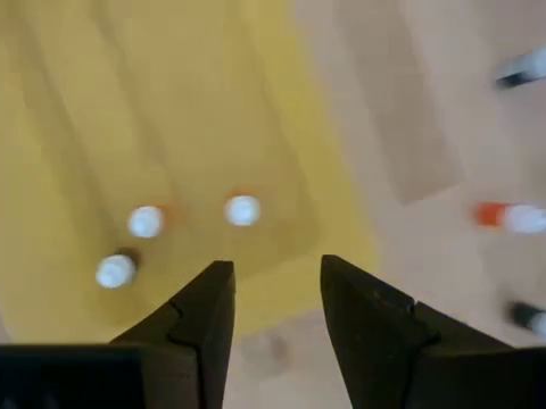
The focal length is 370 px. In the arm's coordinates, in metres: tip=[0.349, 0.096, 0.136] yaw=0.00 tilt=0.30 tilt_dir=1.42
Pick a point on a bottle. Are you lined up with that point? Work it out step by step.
Bottle: pixel (526, 219)
Spot straight below the gripper: (250, 221)
Offset right in the image ≈ 0.165 m
Offset up in the image ≈ 0.004 m
Image right, in the arm's axes = (cos(yaw), sin(yaw)) = (cos(0.00), sin(0.00)) = (1.000, 0.000)
Image up, in the arm's axes = (-sin(yaw), cos(yaw)) = (0.000, 1.000)
Move = offset right × image right + offset up × image up = 0.165 × (1.000, 0.000) + 0.004 × (0.000, 1.000) = (0.165, 0.004) m
Goal = tip + move = (0.349, 0.096) + (0.165, 0.004) = (0.514, 0.100) m
Length of the move = √(0.165² + 0.004²) = 0.165 m
Lined up (within 0.02 m)? 0.165 ≥ 0.02, so no
